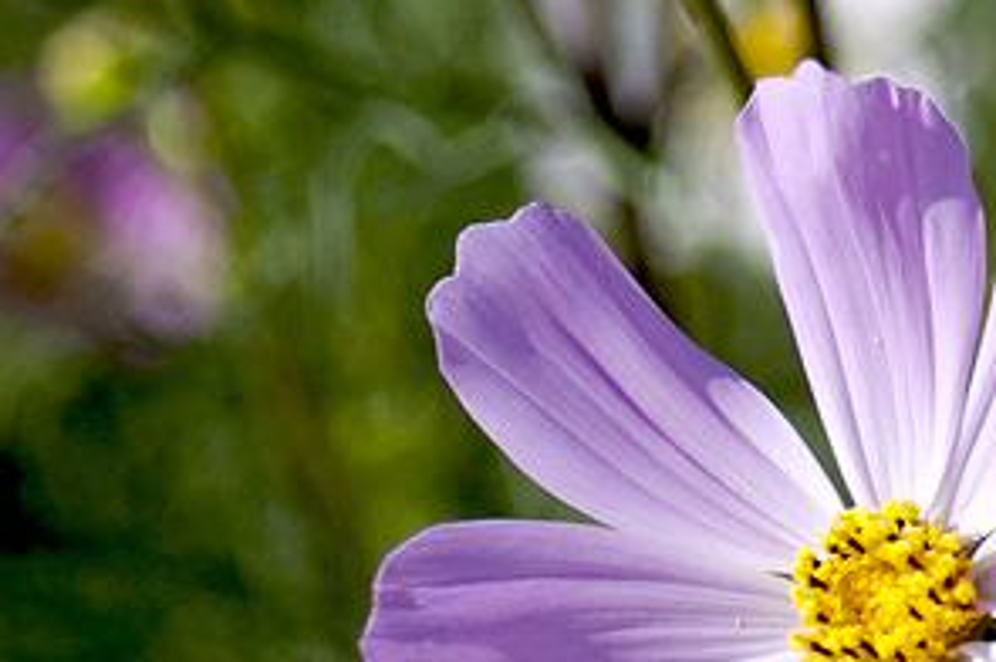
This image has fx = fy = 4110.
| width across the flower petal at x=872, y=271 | 0.6 inches |
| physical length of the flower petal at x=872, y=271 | 1.3 inches |
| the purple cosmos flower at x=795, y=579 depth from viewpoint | 12.2 inches |
